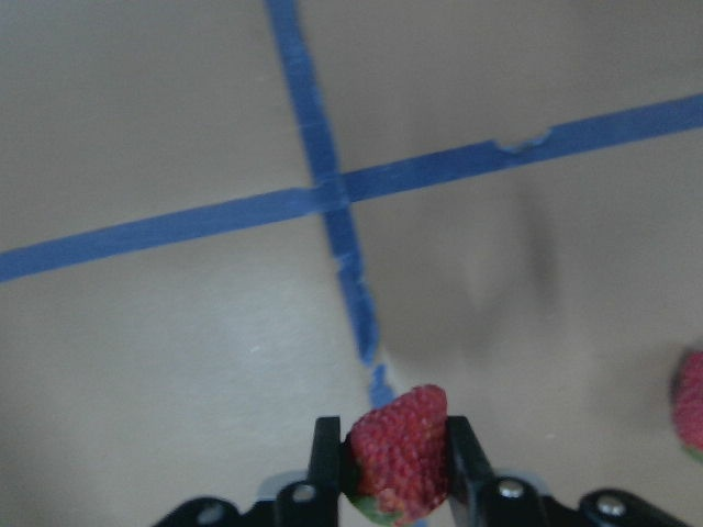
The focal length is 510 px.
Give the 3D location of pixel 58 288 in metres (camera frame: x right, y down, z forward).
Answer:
(-0.104, 0.008, 0.180)

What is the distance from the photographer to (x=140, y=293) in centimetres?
17.9

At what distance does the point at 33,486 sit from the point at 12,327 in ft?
0.233

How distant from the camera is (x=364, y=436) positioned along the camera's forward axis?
13.3 centimetres

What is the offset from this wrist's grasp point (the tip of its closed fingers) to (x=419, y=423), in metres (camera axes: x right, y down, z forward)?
(0.005, -0.016, -0.025)

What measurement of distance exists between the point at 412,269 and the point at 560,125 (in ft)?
0.211

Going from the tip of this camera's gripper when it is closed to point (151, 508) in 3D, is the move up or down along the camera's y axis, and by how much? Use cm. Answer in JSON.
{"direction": "down", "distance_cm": 4.1}

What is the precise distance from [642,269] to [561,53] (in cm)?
7.5

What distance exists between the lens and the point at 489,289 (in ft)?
0.567

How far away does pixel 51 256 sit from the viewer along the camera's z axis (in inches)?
6.93

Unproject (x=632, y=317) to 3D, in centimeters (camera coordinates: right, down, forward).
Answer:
(9.5, 1.8, 17.4)

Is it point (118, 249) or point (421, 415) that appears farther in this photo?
point (118, 249)

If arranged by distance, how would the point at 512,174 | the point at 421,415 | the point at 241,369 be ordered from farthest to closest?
the point at 241,369 → the point at 512,174 → the point at 421,415

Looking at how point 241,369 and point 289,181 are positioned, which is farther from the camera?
point 241,369

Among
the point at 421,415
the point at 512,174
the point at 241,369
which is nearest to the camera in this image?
the point at 421,415

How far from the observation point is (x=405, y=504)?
126 mm

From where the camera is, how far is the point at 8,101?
6.34 inches

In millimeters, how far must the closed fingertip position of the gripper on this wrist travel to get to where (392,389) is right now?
28

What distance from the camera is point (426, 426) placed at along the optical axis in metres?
0.135

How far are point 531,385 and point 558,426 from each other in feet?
0.066

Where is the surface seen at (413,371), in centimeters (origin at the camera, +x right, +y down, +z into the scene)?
(2.2, 3.8, 18.3)

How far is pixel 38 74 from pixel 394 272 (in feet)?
0.423

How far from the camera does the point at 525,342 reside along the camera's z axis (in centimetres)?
17.8

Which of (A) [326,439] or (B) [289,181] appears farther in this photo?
(B) [289,181]

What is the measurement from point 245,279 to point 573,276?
0.364 ft

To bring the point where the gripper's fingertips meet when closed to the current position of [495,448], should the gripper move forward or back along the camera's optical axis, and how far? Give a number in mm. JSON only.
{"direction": "forward", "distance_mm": 31}

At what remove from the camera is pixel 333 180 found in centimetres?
16.4
